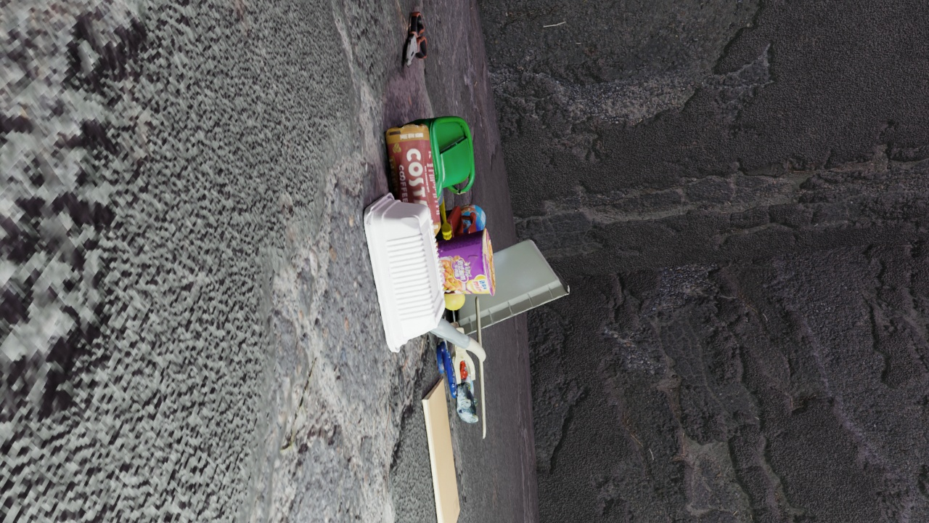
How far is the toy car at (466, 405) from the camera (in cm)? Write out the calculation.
Edge pixels: (461, 383), (469, 423)
True size ≈ 7.1 cm
Size in pixels = √((469 - 461)² + (423 - 383)²) = 41 px
Focal length ≈ 670 px
Distance = focal length · true size / size in pixels = 670 · 7.1 / 41 = 116.0 cm
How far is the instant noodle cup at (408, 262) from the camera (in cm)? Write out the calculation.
Edge pixels: (389, 193), (417, 337)
True size ≈ 17.6 cm
Size in pixels = √((417 - 389)² + (337 - 193)²) = 147 px
Distance = focal length · true size / size in pixels = 670 · 17.6 / 147 = 80.2 cm
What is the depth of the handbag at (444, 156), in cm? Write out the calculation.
Edge pixels: (435, 117), (465, 192)
True size ≈ 11.7 cm
Size in pixels = √((465 - 435)² + (192 - 117)²) = 81 px
Distance = focal length · true size / size in pixels = 670 · 11.7 / 81 = 96.8 cm
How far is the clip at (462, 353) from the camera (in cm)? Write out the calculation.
Edge pixels: (457, 323), (464, 381)
True size ≈ 10.0 cm
Size in pixels = √((464 - 457)² + (381 - 323)²) = 58 px
Distance = focal length · true size / size in pixels = 670 · 10.0 / 58 = 115.5 cm
